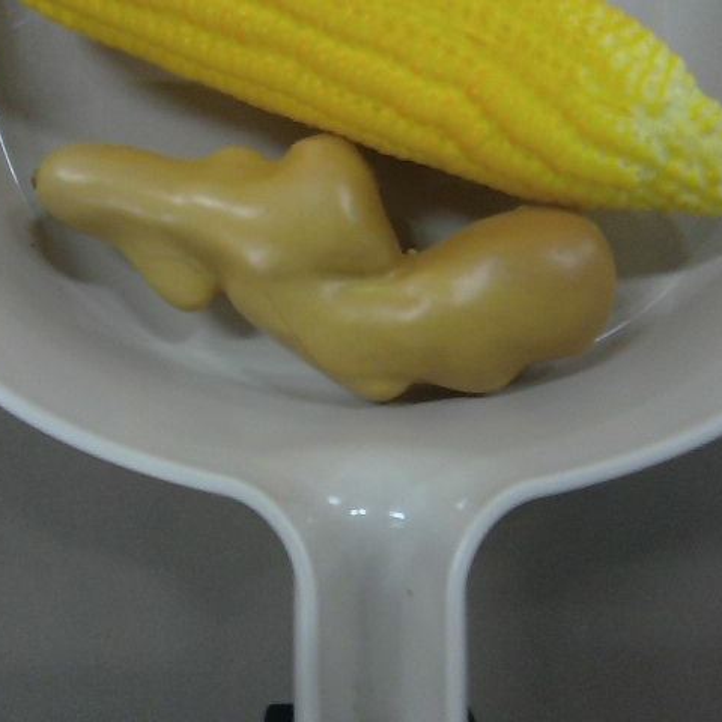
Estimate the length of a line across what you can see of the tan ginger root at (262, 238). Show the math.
Physical span ≈ 12.6 cm
Edge pixels: (41, 168), (590, 344)
Span in the image = sqrt((590 - 41)^2 + (344 - 168)^2) = 577 px
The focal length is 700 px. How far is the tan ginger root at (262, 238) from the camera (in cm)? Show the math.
Distance from the camera = focal length * physical span / span in the image = 700 * 12.6 / 577 = 15.3 cm
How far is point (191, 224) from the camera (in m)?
0.149
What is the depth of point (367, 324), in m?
0.148
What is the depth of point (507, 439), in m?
0.143
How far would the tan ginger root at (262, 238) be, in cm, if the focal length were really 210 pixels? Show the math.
Distance from the camera = focal length * physical span / span in the image = 210 * 12.6 / 577 = 4.6 cm
